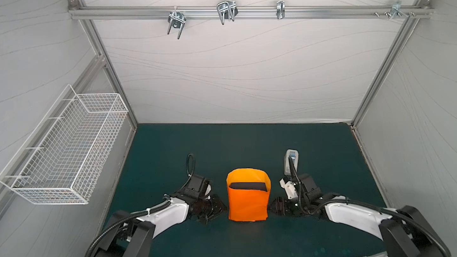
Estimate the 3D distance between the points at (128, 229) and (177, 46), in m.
0.739
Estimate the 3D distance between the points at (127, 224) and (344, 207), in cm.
52.1
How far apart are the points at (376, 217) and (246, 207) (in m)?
0.435
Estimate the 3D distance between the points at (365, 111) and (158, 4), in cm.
106.1
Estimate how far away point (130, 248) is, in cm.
44.3
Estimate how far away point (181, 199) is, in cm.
66.6
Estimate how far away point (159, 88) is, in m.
1.105
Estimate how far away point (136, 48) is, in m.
0.947
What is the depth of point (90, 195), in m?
0.617
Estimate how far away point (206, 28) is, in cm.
88.8
